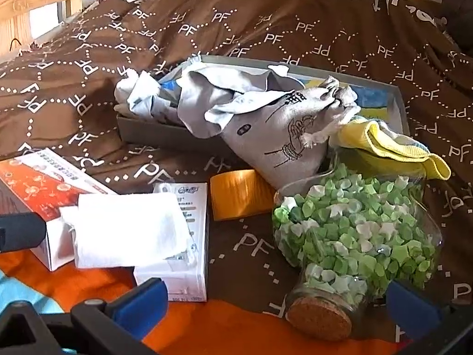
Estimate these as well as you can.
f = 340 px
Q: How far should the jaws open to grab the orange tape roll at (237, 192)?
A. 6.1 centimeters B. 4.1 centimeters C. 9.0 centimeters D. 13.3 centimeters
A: B
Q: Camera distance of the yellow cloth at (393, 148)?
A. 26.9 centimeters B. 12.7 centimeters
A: A
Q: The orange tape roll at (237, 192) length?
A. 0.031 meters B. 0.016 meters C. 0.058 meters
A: C
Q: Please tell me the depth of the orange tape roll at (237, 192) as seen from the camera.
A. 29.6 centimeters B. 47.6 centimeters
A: A
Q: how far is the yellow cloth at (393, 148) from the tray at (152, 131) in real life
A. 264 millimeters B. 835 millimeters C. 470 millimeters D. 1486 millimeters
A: A
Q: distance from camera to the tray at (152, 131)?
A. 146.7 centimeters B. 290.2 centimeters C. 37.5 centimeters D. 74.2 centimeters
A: C
